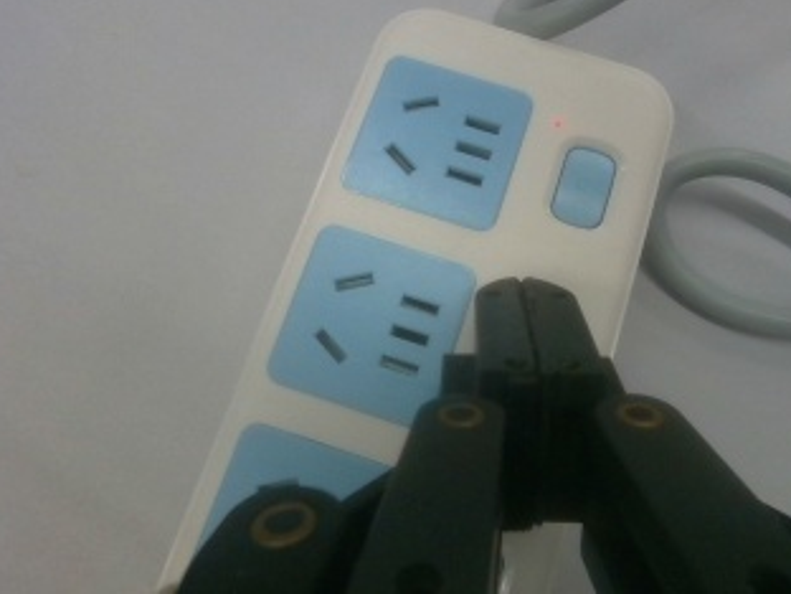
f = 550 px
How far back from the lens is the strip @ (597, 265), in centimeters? Depth: 11.6 centimeters.
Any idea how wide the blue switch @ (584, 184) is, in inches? 0.5 inches or so.
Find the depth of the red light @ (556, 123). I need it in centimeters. The red light @ (556, 123) sits about 12.2 centimeters away.
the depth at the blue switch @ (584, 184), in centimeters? 11.9 centimeters, roughly.
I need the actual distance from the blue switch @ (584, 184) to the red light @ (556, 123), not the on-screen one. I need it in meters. Around 0.015 meters.
